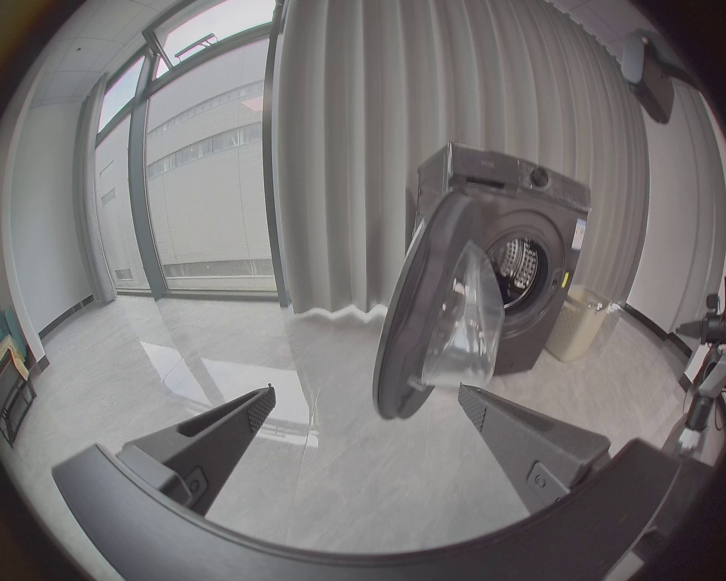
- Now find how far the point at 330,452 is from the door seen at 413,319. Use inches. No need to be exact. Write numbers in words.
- twenty-three inches
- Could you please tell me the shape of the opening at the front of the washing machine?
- Round
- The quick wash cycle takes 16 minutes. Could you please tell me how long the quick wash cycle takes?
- The quick wash cycle takes 16 minutes.
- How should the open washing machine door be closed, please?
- Push it gently by its outer edge until it latches, without forcing the hinge.
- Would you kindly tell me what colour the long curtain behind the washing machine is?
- Light grey
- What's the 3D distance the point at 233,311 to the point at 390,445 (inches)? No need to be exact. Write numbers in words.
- fifty-two inches
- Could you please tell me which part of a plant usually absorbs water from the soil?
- The roots
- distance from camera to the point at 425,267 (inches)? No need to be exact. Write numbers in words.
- eight inches
